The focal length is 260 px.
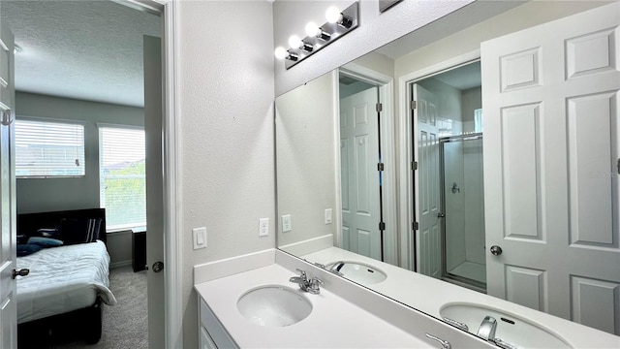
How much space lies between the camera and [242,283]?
1.39 m

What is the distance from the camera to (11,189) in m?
1.25

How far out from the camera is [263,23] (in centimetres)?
166

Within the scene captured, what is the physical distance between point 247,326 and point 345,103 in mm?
1050

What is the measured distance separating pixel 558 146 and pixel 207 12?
1629 mm

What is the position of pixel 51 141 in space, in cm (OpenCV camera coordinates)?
(-366, -47, 373)

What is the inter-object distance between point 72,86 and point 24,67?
61 centimetres

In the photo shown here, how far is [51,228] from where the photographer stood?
11.4 ft

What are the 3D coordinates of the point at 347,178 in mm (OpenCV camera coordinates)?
(185, 22, 1303)

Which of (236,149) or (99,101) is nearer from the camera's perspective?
(236,149)

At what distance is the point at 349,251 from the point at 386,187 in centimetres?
40

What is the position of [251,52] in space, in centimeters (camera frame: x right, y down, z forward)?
(-36, -74, 160)

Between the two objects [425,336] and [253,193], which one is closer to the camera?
[425,336]

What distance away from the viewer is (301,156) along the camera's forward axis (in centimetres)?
161

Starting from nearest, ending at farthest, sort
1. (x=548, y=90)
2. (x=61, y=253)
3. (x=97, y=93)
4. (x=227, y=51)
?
1. (x=548, y=90)
2. (x=227, y=51)
3. (x=61, y=253)
4. (x=97, y=93)

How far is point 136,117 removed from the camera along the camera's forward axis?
4.40m

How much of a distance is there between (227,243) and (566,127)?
58.2 inches

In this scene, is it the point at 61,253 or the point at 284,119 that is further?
the point at 61,253

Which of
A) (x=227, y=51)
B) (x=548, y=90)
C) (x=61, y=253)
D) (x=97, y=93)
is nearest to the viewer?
(x=548, y=90)

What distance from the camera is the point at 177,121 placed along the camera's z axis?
1.33 meters

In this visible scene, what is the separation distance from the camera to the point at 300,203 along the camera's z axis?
162 cm

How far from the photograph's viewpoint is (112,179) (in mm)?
4215

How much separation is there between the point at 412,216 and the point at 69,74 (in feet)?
13.0
